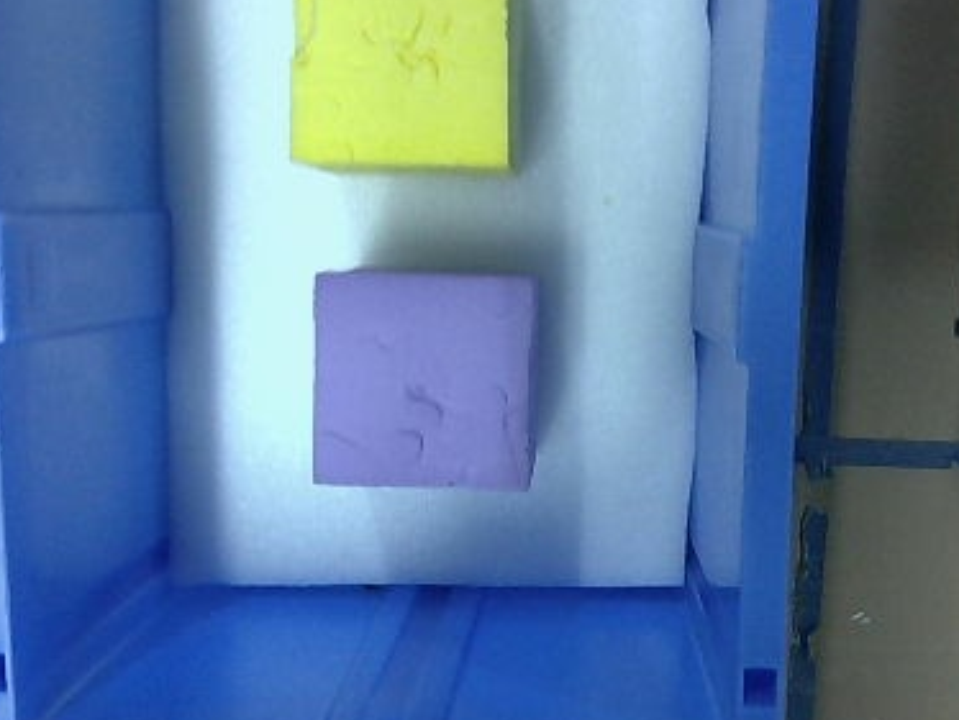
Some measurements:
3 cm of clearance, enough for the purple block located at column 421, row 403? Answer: No.
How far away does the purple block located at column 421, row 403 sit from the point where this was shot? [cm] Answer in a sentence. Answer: Seen from the camera, the purple block located at column 421, row 403 lies at a depth of 32.9 cm.
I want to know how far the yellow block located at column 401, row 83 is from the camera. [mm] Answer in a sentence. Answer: The distance from the camera to the yellow block located at column 401, row 83 is 316 mm.
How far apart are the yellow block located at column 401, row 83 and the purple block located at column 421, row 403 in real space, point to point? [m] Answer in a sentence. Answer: As the crow flies, the yellow block located at column 401, row 83 to the purple block located at column 421, row 403 is 0.086 m.
